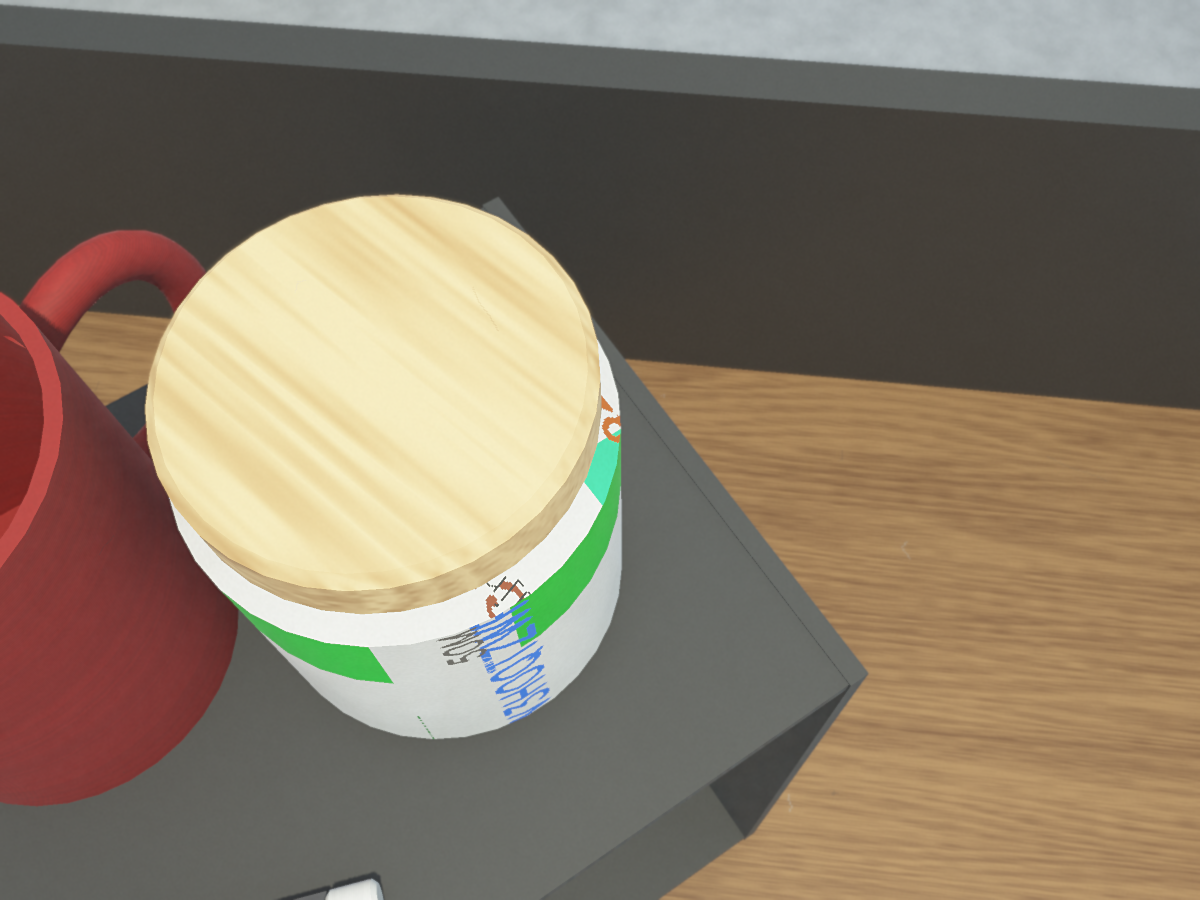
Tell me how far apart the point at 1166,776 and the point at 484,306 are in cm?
43.3

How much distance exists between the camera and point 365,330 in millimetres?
187

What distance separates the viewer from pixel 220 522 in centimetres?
17.2

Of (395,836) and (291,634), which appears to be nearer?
(291,634)

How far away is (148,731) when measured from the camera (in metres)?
0.238

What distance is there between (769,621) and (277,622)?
0.120m

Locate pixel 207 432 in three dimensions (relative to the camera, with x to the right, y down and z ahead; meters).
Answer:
(-0.062, -0.003, 0.179)

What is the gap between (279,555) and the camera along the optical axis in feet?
0.557

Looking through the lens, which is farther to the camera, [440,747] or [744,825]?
[744,825]

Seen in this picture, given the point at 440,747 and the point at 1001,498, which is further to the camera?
the point at 1001,498

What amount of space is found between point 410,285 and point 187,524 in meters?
0.055

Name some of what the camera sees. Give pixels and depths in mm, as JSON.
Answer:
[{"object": "jar", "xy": [398, 458], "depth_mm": 177}]

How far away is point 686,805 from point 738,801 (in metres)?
0.043

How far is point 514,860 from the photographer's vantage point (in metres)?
0.240

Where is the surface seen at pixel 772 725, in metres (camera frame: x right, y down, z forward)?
(0.038, 0.061, 0.252)

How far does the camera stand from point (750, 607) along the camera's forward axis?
10.38 inches

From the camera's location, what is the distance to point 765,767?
374mm

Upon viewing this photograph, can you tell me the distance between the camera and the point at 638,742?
250 mm
